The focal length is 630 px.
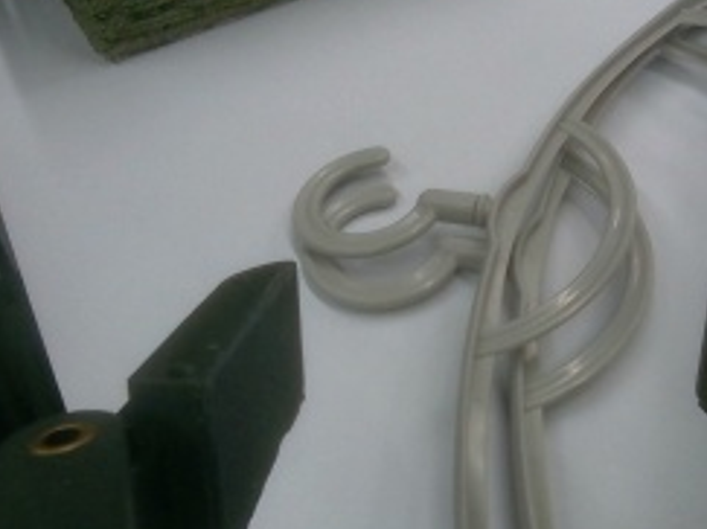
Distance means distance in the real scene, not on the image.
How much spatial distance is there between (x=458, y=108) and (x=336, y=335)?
13.8 cm

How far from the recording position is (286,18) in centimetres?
37.3

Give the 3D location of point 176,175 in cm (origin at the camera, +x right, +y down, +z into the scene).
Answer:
(-7.8, -4.0, 29.9)

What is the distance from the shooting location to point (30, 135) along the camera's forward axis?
328 millimetres

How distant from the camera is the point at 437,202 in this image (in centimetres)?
24.8

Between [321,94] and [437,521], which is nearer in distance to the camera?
[437,521]

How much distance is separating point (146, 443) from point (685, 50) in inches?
13.04

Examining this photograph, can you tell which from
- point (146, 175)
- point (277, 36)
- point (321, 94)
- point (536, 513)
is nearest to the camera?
point (536, 513)

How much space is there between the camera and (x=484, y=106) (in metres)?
0.31

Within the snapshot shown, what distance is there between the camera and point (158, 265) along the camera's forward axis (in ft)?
0.88

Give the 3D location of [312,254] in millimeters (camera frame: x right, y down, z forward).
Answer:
(-15, -4, 257)

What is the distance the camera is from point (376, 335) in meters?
0.23

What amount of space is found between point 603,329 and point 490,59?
17.8cm

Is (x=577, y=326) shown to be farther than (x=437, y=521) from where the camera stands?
Yes

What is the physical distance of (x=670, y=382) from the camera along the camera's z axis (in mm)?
205

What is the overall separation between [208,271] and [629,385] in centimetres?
16.6

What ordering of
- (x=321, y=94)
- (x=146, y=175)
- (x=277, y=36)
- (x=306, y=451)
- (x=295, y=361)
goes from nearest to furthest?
1. (x=295, y=361)
2. (x=306, y=451)
3. (x=146, y=175)
4. (x=321, y=94)
5. (x=277, y=36)

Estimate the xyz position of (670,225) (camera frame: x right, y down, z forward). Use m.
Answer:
(0.132, -0.016, 0.248)

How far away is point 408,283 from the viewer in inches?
9.47

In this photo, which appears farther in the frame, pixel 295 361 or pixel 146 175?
pixel 146 175

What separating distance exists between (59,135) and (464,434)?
0.25 metres

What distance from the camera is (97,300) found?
10.20 inches

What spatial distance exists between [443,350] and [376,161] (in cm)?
9.6
